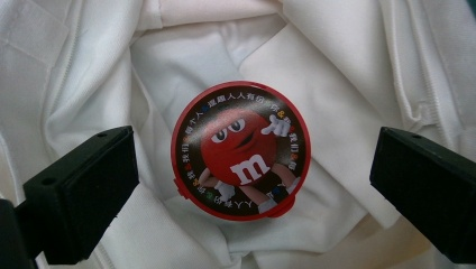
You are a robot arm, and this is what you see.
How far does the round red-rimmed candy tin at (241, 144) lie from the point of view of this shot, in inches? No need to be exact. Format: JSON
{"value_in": 4}

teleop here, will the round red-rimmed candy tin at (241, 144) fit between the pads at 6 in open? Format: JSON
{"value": true}

